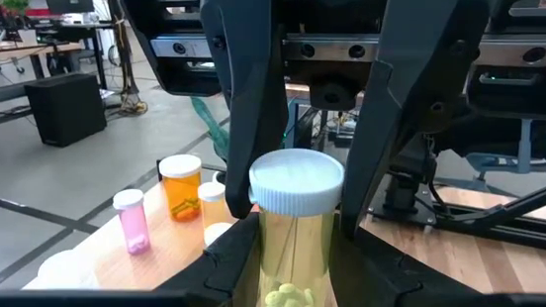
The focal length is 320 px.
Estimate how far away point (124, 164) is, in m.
2.731
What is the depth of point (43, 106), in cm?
280.0
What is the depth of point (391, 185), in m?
0.633
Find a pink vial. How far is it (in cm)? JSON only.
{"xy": [133, 220], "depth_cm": 30.7}
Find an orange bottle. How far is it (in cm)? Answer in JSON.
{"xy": [181, 185], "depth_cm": 35.6}
